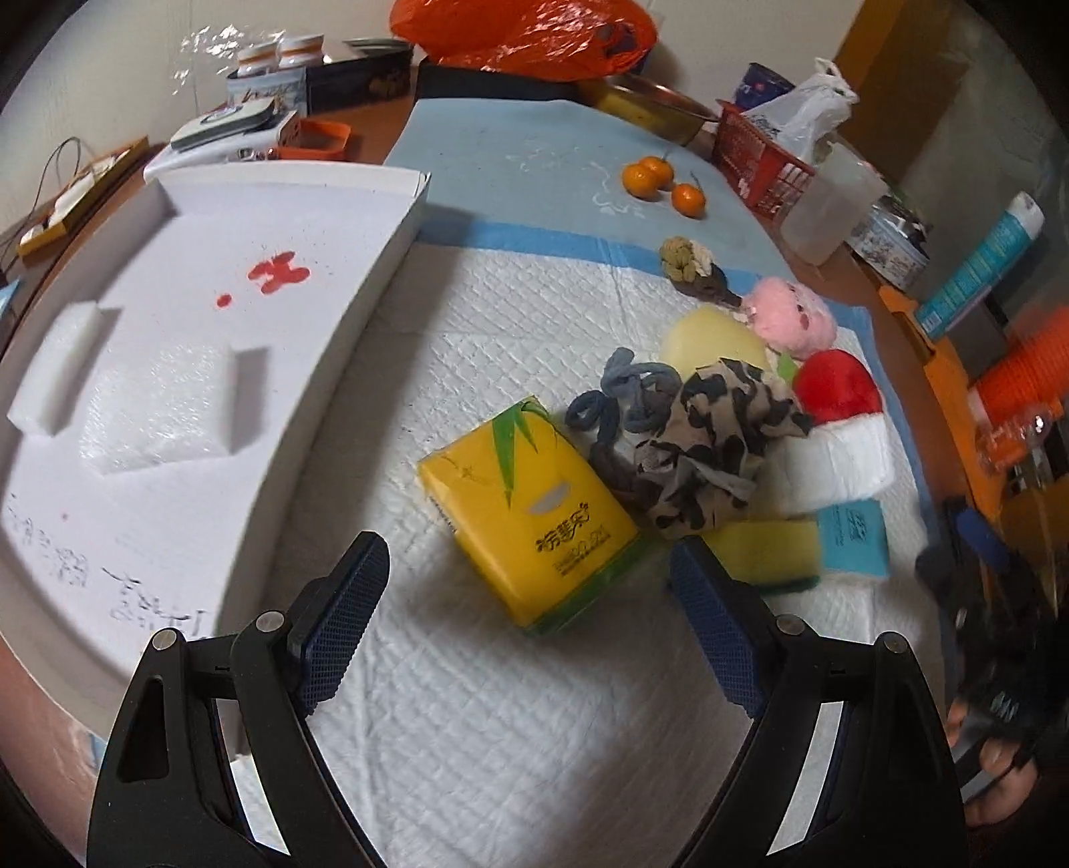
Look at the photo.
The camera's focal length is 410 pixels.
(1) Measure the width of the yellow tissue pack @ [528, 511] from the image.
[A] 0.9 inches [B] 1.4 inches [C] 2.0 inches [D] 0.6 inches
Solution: [C]
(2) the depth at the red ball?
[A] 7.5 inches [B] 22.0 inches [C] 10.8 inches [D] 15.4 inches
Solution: [A]
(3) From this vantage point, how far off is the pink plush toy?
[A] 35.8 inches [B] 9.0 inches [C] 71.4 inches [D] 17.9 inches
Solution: [B]
